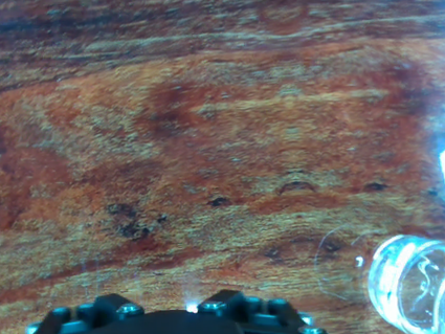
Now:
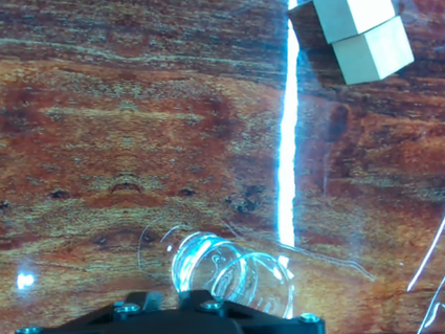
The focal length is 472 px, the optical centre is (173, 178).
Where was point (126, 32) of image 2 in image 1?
[280, 7]
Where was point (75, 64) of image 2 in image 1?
[225, 53]
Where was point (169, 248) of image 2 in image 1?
[359, 258]
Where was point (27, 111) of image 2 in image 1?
[178, 112]
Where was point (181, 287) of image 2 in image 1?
[385, 307]
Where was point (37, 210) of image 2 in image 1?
[197, 222]
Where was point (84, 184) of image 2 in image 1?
[246, 188]
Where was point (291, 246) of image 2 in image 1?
out of view
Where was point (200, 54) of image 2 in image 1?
[375, 16]
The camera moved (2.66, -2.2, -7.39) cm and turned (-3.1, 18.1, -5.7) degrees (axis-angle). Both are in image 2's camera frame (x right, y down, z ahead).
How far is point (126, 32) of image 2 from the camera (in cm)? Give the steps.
Same point in image 1: (280, 7)
Lens distortion: small
With the camera's turn undone = (280, 7) rotated by (3.1, -18.1, 5.7) degrees = (147, -14)
Parallax in y = -14 - 32 = -46 px
Pixels from centre = -14 - 178 = -192 px
Depth = (focal length * move down - pixels from centre * move ahead) / parallax = (472 * (-2.2) - (-192) * (-7.39)) / (-46) = (-1038.4 - 1418.88) / (-46) = -2457.28 / (-46) = 53.4 cm
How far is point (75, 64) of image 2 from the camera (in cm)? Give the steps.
Same point in image 1: (225, 53)
Lens distortion: small
With the camera's turn undone = (225, 53) rotated by (3.1, -18.1, 5.7) degrees = (88, 22)
Parallax in y = 22 - 64 = -42 px
Pixels from centre = 22 - 178 = -156 px
Depth = (focal length * move down - pixels from centre * move ahead) / parallax = (472 * (-2.2) - (-156) * (-7.39)) / (-42) = (-1038.4 - 1152.84) / (-42) = -2191.24 / (-42) = 52.2 cm
